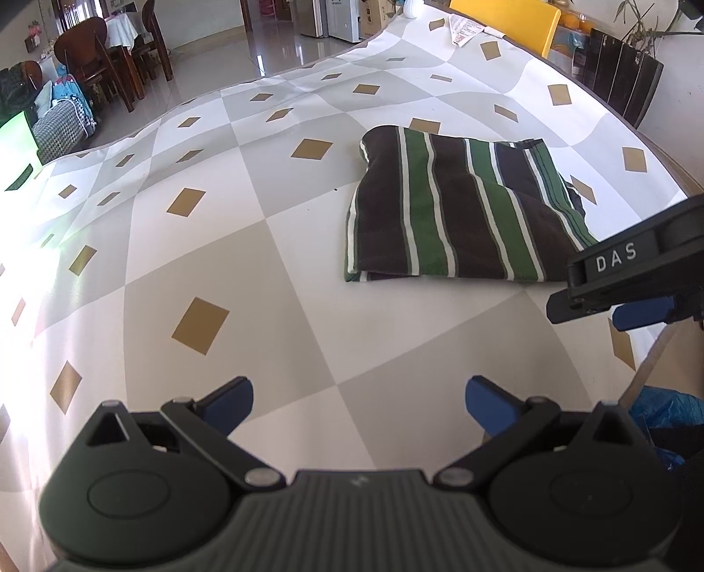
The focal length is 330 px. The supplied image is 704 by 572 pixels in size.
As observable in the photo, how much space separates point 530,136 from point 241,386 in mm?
524

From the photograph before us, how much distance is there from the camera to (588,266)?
10.7 centimetres

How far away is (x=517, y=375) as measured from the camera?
0.701 ft

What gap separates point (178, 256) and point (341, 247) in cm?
17.1

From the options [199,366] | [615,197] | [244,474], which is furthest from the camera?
[615,197]

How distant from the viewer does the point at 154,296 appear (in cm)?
27.2

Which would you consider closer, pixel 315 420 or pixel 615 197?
pixel 315 420

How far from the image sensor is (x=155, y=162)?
482 mm

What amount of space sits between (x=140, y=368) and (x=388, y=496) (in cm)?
26.0

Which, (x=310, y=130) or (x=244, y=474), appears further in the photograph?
(x=310, y=130)

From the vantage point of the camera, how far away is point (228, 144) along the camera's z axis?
0.445m

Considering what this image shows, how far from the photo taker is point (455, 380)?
214mm

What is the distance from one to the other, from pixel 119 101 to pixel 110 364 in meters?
2.825

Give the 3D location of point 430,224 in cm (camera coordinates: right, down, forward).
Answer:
(6.3, -7.0, 27.7)

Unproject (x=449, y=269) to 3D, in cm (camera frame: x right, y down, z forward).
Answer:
(6.9, -2.6, 24.2)

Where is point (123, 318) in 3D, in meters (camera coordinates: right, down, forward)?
(-0.230, 0.014, 0.260)

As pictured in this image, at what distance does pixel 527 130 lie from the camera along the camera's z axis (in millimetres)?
427

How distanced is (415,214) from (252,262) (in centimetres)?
15.1

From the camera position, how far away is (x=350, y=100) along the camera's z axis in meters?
0.487

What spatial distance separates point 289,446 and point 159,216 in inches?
12.53

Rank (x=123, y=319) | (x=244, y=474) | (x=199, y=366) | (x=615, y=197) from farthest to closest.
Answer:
(x=615, y=197) → (x=123, y=319) → (x=199, y=366) → (x=244, y=474)

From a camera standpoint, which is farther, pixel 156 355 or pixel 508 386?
pixel 156 355

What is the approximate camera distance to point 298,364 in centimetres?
22.8
